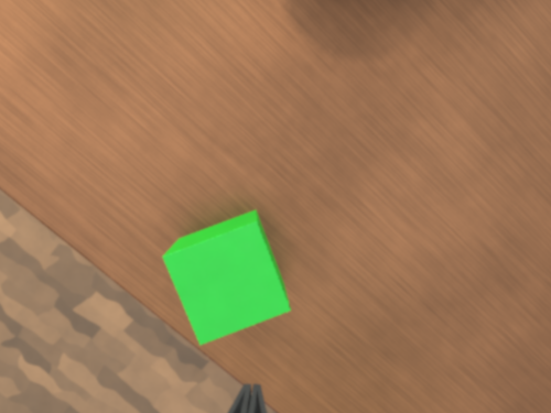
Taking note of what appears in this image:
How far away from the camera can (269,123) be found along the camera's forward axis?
0.884 ft

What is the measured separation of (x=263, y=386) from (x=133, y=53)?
0.734 ft

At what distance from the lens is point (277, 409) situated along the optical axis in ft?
0.952

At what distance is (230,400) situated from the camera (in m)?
1.048

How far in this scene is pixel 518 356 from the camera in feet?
0.970

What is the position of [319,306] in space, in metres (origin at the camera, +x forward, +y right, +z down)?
(0.284, 0.029, 0.066)

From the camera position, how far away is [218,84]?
265 millimetres

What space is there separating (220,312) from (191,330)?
0.064m

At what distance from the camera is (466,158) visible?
27.8 centimetres

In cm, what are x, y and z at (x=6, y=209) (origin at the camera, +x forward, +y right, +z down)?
(97.2, -58.6, 0.8)

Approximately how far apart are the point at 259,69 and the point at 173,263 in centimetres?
12.6

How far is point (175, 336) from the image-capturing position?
1.023 meters

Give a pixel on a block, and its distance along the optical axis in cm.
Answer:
[227,278], 22.6 cm

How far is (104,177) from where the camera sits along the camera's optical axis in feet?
0.879
